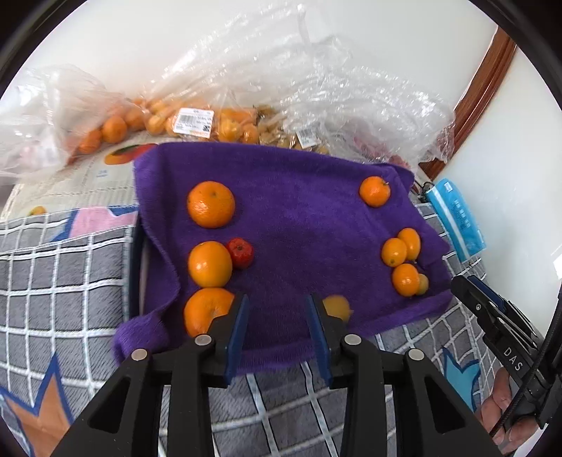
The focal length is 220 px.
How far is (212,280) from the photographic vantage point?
0.138 meters

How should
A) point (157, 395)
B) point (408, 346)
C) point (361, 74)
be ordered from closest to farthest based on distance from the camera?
point (157, 395) → point (408, 346) → point (361, 74)

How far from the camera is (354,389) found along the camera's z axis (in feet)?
0.164

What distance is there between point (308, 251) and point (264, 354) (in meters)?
0.113

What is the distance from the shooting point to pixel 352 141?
284 mm

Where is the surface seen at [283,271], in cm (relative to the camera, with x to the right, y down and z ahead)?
(0.5, 2.3, 18.5)

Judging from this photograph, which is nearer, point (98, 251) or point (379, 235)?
point (98, 251)

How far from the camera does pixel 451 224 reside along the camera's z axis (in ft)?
0.990

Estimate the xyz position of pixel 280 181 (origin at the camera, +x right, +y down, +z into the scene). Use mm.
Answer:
(3, -73, 245)

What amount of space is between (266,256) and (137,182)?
13.2 cm

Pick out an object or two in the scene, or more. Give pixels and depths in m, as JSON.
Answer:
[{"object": "blurred yellow-brown fruit", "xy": [336, 307], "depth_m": 0.142}, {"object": "small red fruit", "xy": [240, 252], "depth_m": 0.163}, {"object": "blue tissue pack", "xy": [457, 217], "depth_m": 0.289}, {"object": "purple towel", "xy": [299, 217], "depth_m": 0.224}]

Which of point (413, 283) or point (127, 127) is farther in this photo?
point (127, 127)

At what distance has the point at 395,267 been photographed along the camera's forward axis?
214 millimetres

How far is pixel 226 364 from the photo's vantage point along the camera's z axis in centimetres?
6.6

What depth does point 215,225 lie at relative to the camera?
0.575 ft

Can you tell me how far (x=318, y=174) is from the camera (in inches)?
10.35

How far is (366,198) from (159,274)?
0.253m

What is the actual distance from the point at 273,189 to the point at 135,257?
0.160 m
